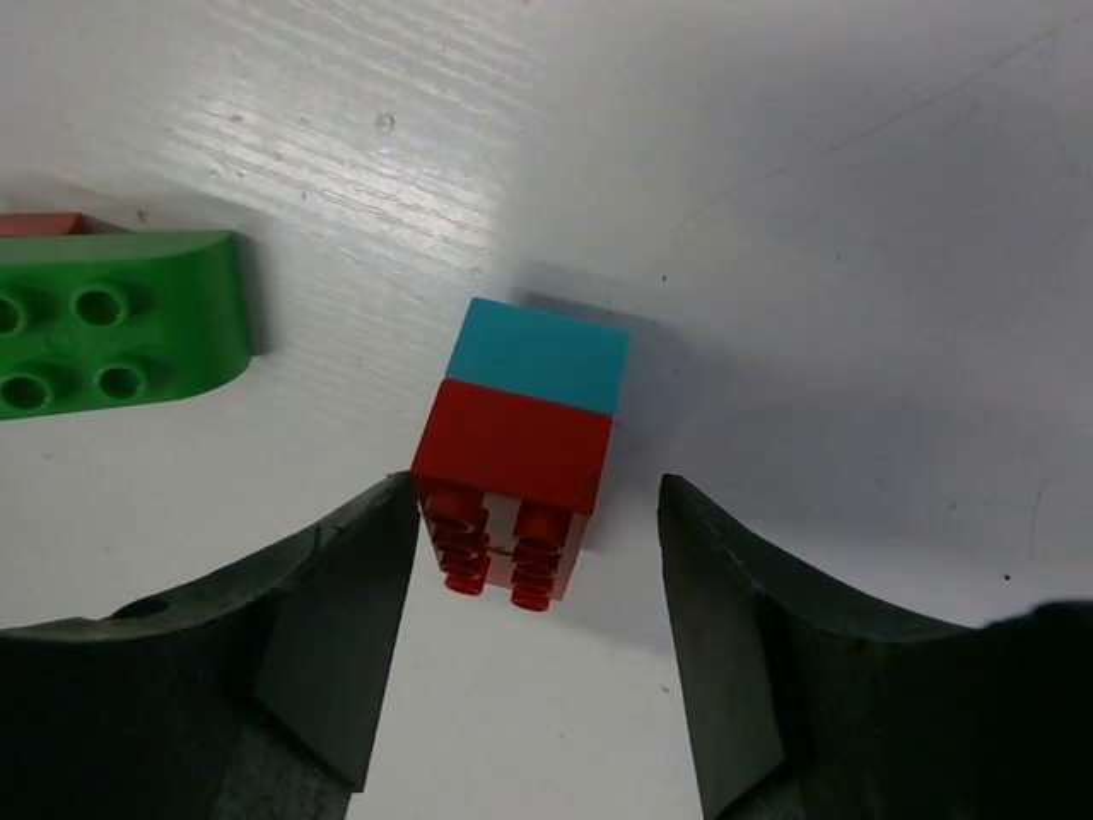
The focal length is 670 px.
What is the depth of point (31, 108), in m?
0.14
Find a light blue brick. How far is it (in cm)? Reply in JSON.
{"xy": [525, 351], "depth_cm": 12.6}
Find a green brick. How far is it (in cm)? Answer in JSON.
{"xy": [115, 320], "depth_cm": 12.8}
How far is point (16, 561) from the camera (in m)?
0.21
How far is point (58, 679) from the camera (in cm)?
4.7
